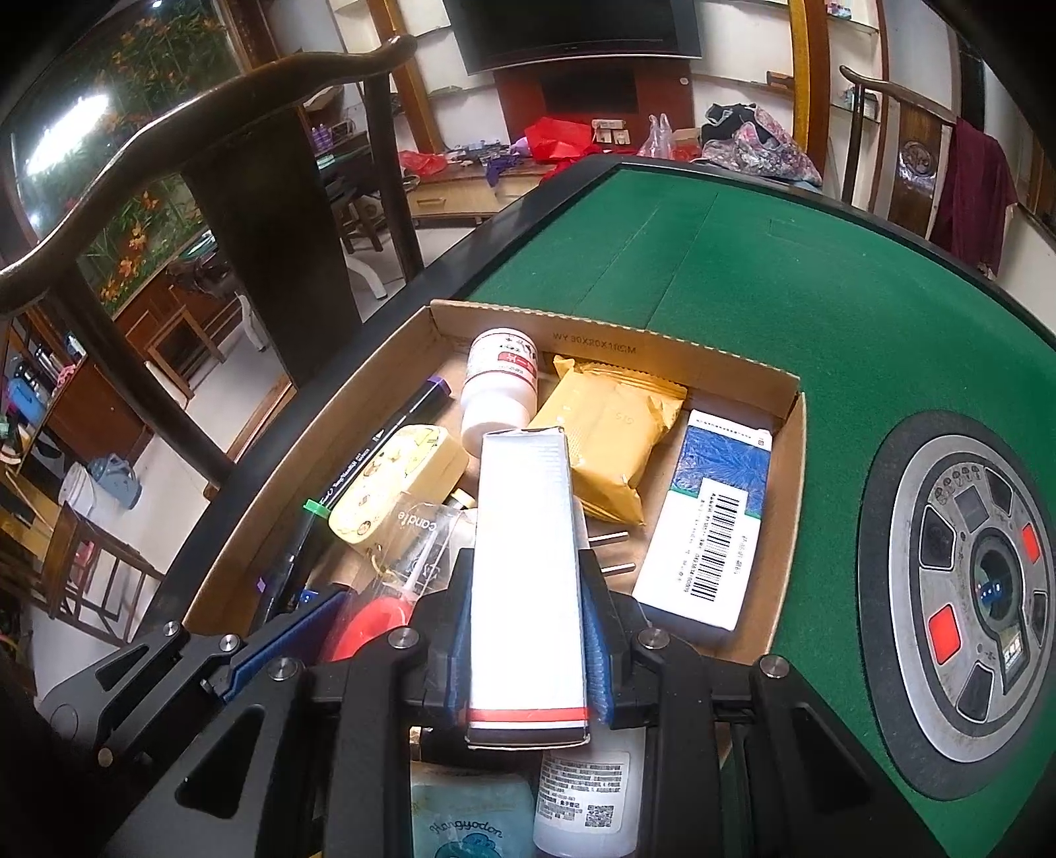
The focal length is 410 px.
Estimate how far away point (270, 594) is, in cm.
14.9
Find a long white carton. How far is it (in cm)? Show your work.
Position in the image: (524, 561)
Edge pixels: (472, 588), (579, 588)
Apparent size = 579 - 472 = 107 px
Physical size ~ 2.6 cm
Depth = focal length * physical size / apparent size = 410 * 2.6 / 107 = 10.0 cm
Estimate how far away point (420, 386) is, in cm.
23.2
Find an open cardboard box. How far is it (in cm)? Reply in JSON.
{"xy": [785, 395], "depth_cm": 14.5}
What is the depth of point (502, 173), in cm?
173.2
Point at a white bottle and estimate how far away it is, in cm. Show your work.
Position in the image: (499, 390)
Edge pixels: (461, 393), (537, 393)
Apparent size = 537 - 461 = 76 px
Physical size ~ 3.4 cm
Depth = focal length * physical size / apparent size = 410 * 3.4 / 76 = 18.3 cm
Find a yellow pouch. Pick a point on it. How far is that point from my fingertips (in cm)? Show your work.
Where the fingertips would meet: pixel (525, 566), depth ~ 12.9 cm
Yellow pouch: pixel (610, 429), depth ~ 15.6 cm
Forward = object depth - fingertip depth = 15.6 - 12.9 = 2.7 cm
Right of the fingertips ~ 3.3 cm
Down from the fingertips ~ -4.6 cm
Total distance = sqrt(forward**2 + right**2 + down**2) = sqrt(2.7**2 + 3.3**2 + (-4.6)**2) = 6.3 cm
